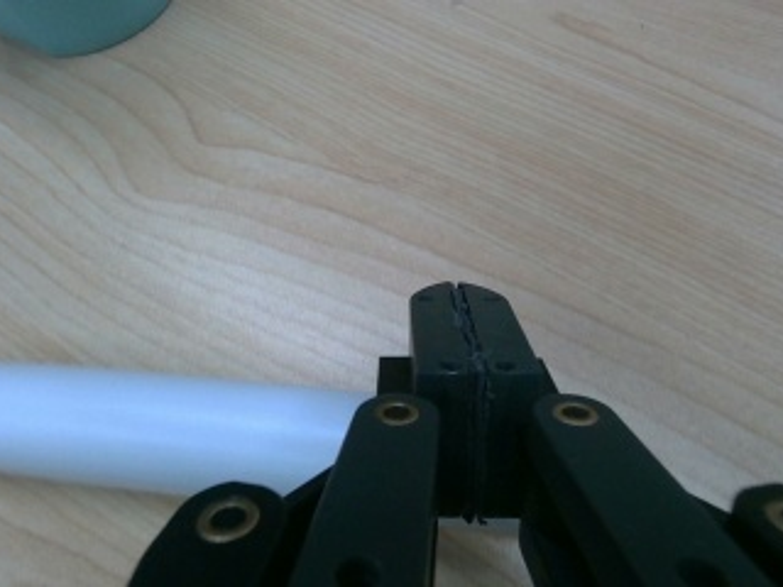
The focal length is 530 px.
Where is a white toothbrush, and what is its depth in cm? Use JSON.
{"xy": [96, 426], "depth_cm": 11.5}
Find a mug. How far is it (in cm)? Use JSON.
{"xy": [67, 28], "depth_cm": 18.1}
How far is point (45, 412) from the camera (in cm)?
11.7
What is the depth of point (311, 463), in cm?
9.1
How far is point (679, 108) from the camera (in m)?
0.164
